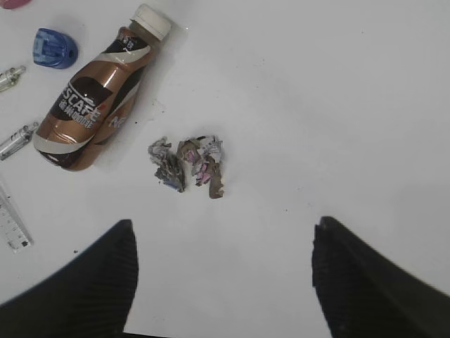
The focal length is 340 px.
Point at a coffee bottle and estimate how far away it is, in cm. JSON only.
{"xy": [98, 105], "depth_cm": 30.2}
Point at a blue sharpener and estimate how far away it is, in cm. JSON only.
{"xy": [54, 47], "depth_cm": 34.3}
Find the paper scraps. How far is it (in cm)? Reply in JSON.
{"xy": [203, 169], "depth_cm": 32.7}
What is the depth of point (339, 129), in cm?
32.1
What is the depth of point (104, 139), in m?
0.324
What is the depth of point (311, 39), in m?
0.317
